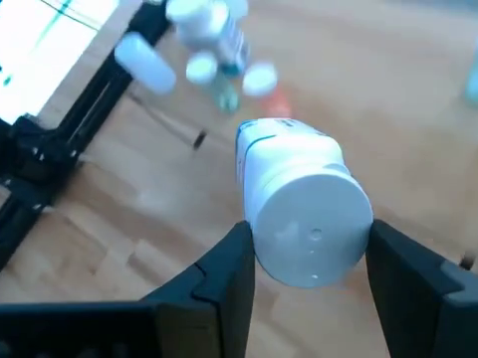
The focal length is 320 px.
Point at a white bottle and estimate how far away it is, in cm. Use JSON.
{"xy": [137, 58], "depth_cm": 31.7}
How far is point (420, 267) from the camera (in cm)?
7.2
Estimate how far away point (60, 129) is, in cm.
59.8
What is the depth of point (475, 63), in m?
0.23
